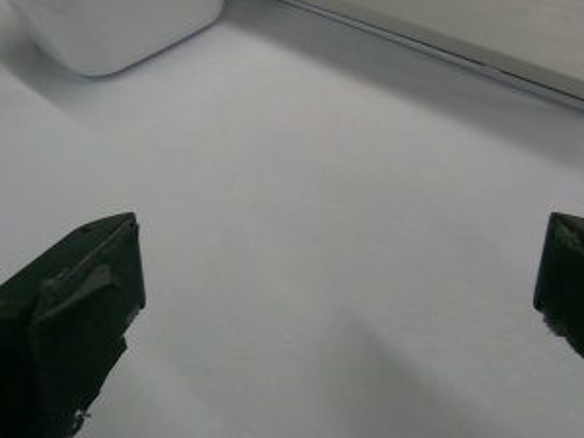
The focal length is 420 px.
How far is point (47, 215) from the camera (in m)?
0.194
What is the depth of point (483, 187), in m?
0.185
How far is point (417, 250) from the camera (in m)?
0.168
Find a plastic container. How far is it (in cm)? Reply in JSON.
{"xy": [102, 16], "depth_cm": 23.1}
